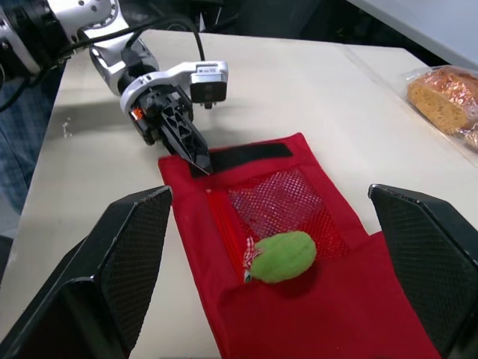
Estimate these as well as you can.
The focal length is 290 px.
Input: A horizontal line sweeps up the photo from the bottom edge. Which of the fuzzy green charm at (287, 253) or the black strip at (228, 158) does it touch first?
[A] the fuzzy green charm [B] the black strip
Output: [A]
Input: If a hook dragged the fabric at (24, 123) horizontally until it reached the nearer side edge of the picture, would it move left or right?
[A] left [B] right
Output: [A]
